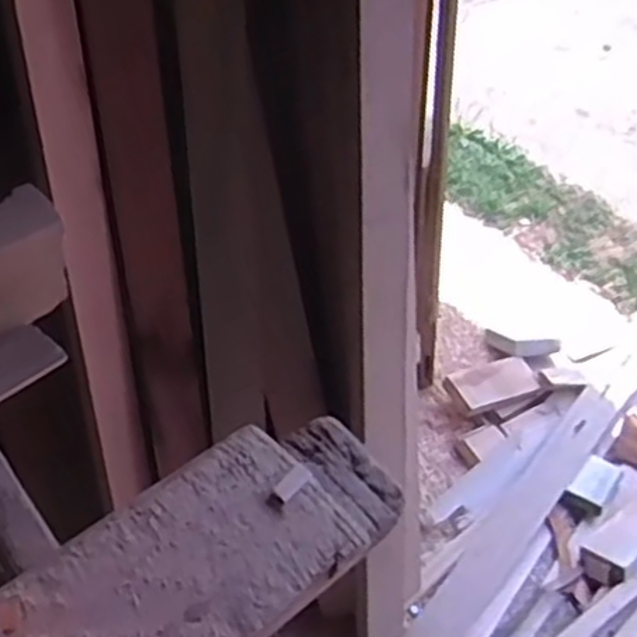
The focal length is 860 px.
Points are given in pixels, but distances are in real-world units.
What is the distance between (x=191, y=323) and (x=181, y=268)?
0.07m

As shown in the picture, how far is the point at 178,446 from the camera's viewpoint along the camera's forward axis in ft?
3.67

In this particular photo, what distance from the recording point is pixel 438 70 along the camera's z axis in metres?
1.32

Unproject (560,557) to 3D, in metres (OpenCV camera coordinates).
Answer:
(0.379, 0.389, 1.479)

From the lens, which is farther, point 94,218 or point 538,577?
point 538,577

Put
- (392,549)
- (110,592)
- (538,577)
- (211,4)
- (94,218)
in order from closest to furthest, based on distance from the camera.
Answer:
(110,592) → (211,4) → (94,218) → (392,549) → (538,577)

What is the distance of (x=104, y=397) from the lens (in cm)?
107.0

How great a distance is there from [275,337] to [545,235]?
1264mm

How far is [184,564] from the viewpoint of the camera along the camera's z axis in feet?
2.03

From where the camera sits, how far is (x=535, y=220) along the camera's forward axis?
2204 mm

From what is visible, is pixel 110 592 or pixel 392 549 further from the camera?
pixel 392 549

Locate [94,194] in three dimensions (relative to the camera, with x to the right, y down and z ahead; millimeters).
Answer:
(-254, -140, 951)

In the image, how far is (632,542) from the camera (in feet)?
4.90

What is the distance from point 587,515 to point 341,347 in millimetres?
662

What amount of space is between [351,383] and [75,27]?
0.52 metres

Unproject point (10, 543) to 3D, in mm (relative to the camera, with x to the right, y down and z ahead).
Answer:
(-267, 196, 711)

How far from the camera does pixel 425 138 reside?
1359mm

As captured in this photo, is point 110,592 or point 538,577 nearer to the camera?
point 110,592

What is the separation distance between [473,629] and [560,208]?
1199 mm

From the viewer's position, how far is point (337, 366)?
112.3 centimetres

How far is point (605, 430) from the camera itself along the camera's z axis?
5.353ft

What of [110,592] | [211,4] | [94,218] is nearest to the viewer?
[110,592]

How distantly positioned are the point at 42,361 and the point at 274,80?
0.44 metres
